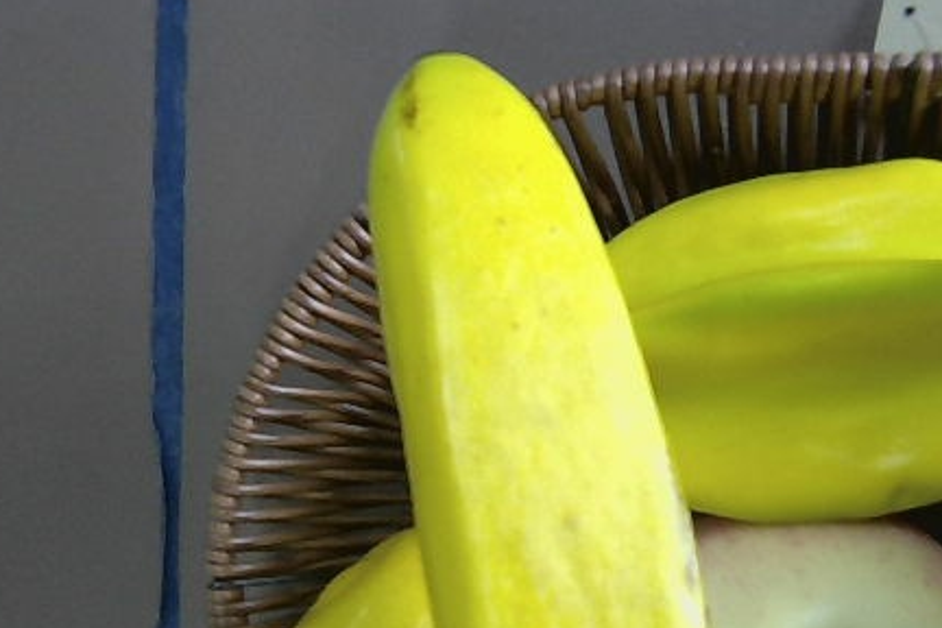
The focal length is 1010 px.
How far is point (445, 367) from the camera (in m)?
0.11
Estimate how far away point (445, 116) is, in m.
0.13
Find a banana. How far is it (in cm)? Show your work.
Pixel: (557, 539)
Edge pixels: (413, 495), (666, 453)
Size in pixels = sqrt((666 - 413)^2 + (495 - 453)^2) = 256 px
Physical size: about 2.9 cm
Distance from the camera = focal length * physical size / size in pixels = 1010 * 2.9 / 256 = 11.4 cm
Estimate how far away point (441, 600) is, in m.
0.11
